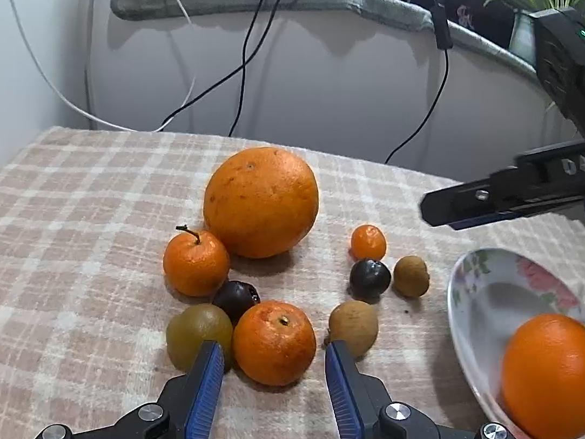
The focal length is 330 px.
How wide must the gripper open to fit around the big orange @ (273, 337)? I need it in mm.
37 mm
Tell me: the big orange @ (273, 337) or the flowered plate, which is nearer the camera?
the big orange
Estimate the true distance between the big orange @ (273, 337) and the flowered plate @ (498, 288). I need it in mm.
181 mm
